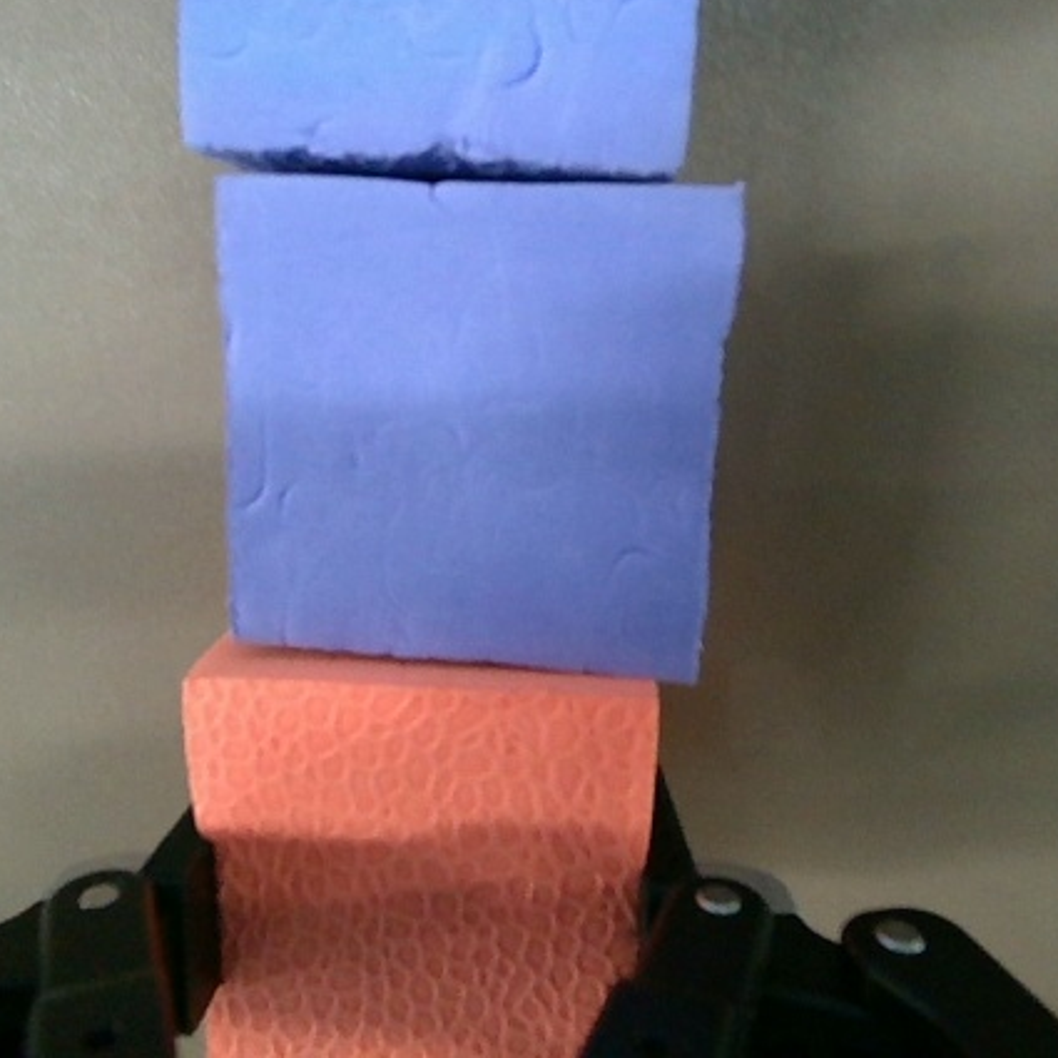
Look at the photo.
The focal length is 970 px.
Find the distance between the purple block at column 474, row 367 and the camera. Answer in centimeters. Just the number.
11.2
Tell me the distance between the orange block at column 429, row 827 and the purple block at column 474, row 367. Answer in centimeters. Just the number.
5.6
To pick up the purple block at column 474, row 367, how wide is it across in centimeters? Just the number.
5.8
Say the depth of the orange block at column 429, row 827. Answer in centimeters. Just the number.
11.7
